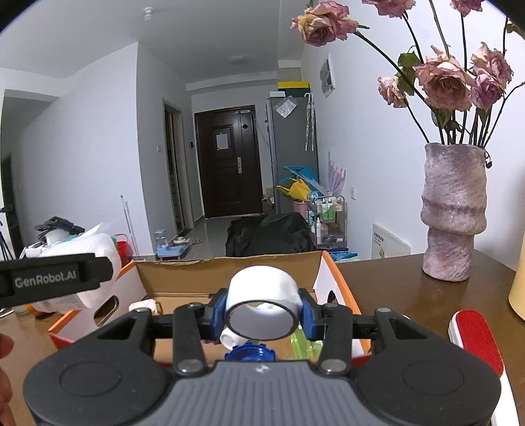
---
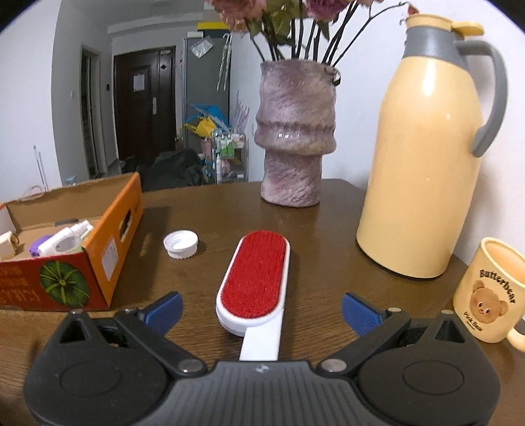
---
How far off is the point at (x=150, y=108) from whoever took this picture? ~12.0 feet
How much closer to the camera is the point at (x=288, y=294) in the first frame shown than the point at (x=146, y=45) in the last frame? 9.3 feet
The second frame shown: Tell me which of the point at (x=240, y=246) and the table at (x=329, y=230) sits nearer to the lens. The point at (x=240, y=246)
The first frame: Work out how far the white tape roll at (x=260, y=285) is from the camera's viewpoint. ~0.4 feet
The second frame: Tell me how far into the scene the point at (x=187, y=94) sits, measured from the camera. ~7.7 feet
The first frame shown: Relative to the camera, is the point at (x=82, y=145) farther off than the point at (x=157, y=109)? No
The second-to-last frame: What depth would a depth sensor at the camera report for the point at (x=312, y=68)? ~7.4 feet
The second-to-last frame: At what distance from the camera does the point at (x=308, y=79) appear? ~8.5 feet
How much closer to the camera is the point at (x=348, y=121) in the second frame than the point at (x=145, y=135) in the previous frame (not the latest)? 6.0 feet
